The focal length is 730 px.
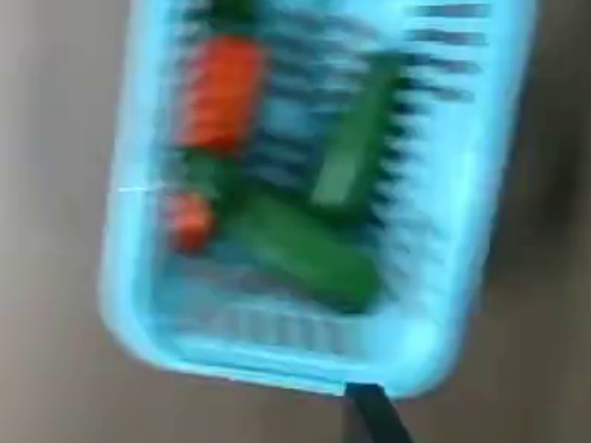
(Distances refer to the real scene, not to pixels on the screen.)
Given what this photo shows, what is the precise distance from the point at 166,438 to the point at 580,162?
15.46 inches

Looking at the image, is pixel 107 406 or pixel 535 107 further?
pixel 107 406

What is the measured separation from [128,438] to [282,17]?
0.36 m

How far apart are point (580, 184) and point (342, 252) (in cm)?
20.5

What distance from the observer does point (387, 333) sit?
1.580ft

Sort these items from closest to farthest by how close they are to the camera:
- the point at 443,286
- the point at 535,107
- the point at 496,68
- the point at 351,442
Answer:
the point at 351,442
the point at 496,68
the point at 443,286
the point at 535,107

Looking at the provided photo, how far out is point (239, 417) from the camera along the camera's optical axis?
61.7cm

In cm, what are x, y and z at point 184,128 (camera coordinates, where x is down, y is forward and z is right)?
(-6.6, 51.1, -7.9)

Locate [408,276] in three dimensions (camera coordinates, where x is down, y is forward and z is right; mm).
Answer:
(34, 485, 69)

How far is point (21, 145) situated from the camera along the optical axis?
21.24 inches

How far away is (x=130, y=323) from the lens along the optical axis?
42.0 centimetres

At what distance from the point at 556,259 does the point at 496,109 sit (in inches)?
9.06

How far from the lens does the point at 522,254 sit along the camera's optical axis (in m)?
0.60

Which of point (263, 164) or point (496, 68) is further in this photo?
point (263, 164)

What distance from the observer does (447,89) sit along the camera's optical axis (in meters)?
0.45

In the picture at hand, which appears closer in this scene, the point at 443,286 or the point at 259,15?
the point at 443,286

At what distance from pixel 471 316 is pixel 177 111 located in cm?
28.6

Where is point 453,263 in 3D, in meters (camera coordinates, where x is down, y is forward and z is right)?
(0.022, 0.432, 0.086)

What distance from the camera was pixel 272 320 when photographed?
49.4cm

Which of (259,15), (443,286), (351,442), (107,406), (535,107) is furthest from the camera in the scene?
(107,406)

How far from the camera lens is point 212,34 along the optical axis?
504mm

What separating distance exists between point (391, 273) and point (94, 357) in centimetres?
25.3

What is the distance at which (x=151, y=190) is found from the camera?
1.440ft
